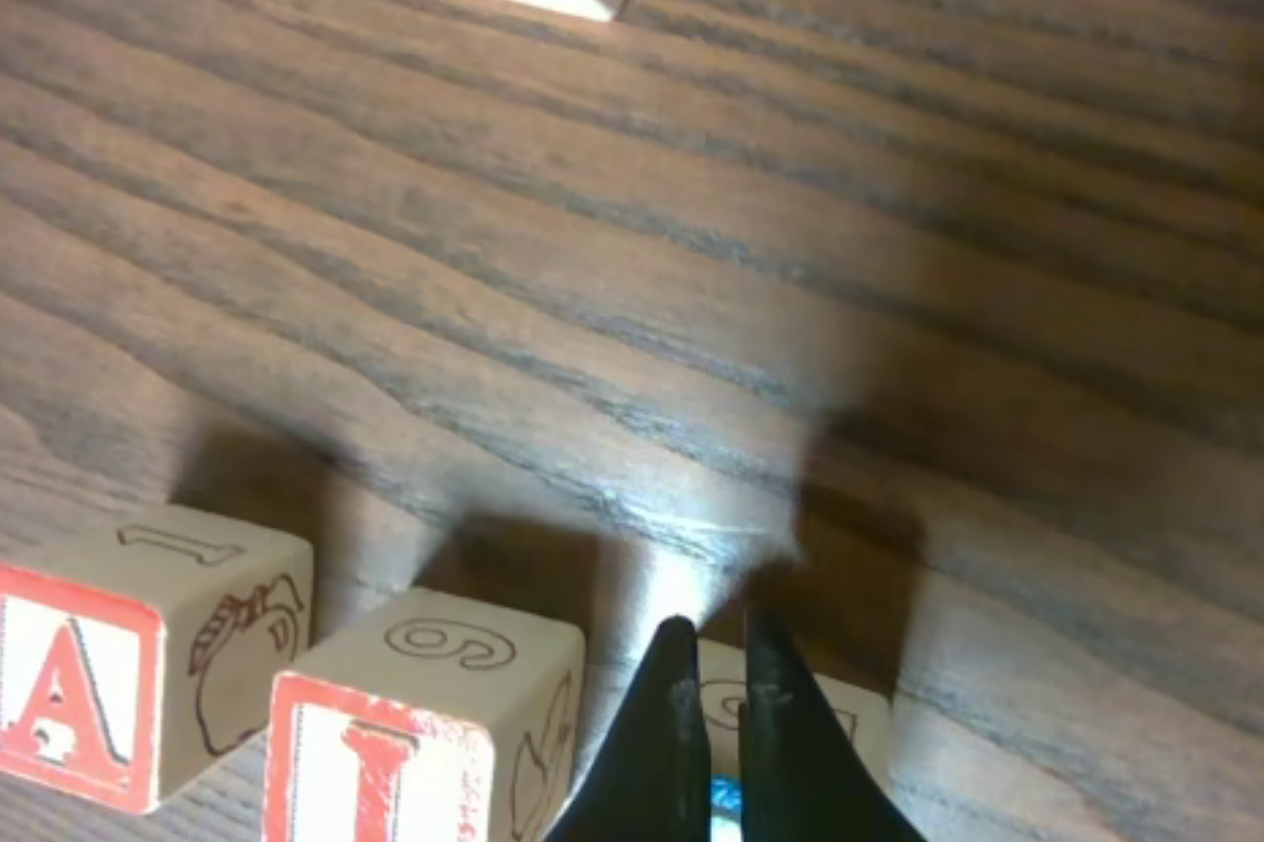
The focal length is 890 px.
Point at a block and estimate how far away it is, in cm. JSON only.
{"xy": [145, 617], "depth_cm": 11.0}
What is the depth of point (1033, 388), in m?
0.11
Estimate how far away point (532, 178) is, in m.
0.12
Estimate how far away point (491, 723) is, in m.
0.10
